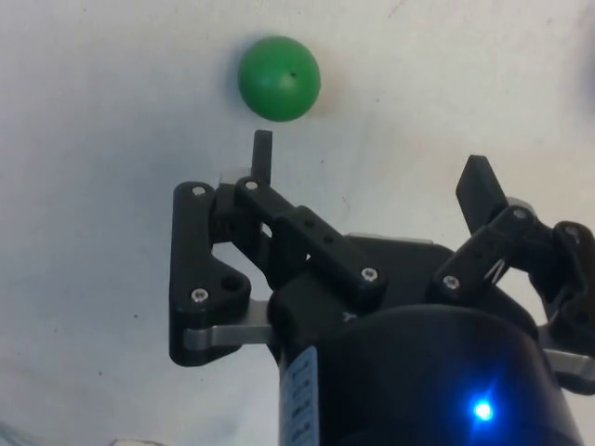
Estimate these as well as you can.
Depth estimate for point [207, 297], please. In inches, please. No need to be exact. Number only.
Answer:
6
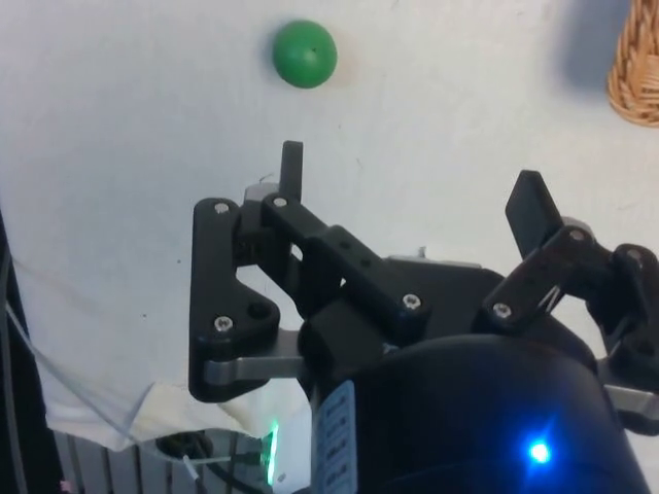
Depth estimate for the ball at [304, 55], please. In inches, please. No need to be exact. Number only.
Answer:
16
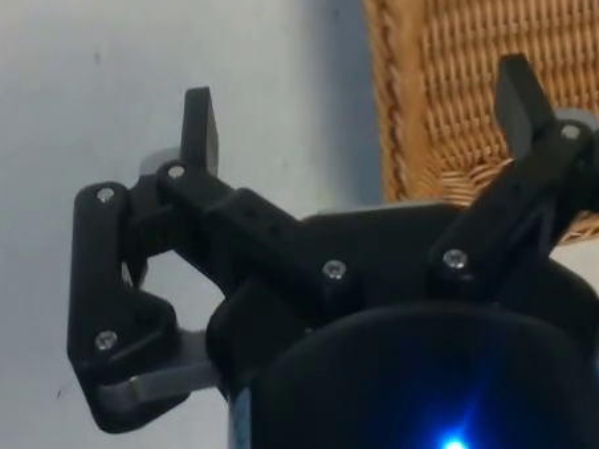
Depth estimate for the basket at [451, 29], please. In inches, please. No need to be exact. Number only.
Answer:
16
